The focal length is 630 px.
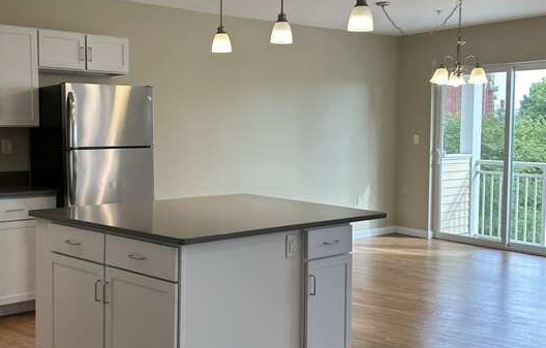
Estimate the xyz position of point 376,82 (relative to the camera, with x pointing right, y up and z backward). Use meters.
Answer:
(1.30, 1.15, -7.86)

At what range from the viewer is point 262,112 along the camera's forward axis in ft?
21.9

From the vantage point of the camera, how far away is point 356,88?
25.0 feet

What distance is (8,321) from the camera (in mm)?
4370

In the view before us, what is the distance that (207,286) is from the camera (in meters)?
2.86

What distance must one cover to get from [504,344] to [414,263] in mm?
2320

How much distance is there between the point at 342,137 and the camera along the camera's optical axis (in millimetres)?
7551

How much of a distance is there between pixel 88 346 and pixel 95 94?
2.08m

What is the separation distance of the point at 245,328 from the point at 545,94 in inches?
199

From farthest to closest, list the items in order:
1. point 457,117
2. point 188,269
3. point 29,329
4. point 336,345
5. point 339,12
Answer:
point 457,117
point 339,12
point 29,329
point 336,345
point 188,269

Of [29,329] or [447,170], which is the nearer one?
[29,329]

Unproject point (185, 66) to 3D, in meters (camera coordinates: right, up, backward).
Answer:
(-0.84, 1.03, -5.95)

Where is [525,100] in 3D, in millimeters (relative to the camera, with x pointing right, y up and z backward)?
(2750, 801, -6920)

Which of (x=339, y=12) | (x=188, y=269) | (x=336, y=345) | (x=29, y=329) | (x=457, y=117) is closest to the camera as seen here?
(x=188, y=269)

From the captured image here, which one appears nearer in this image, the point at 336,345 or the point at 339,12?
the point at 336,345

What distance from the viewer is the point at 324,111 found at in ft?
24.0

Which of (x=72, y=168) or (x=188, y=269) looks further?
(x=72, y=168)

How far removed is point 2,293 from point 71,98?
1.47 metres

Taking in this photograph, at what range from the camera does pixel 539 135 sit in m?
6.84

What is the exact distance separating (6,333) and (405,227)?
17.2 ft

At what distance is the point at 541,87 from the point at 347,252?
4343mm

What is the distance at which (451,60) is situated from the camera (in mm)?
7462

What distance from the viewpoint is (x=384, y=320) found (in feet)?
14.7
